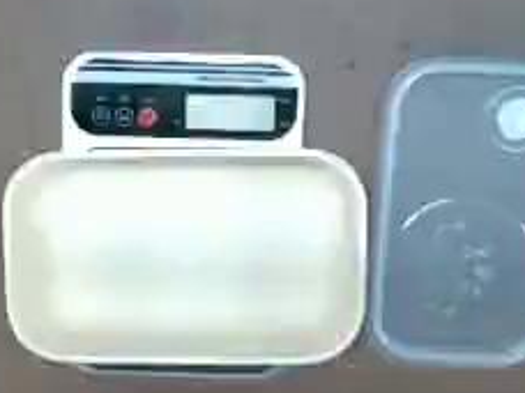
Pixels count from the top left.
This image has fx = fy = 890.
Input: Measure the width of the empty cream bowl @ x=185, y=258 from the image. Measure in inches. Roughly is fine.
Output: 5in
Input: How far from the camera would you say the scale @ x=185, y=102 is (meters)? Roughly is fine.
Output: 0.55m
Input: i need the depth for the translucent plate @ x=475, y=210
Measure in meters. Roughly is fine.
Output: 0.56m
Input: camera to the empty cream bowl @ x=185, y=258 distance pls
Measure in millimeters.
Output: 543mm
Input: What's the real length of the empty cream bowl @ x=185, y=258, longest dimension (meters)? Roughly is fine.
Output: 0.20m
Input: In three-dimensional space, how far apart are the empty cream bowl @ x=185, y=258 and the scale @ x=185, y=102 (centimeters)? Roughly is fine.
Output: 10cm
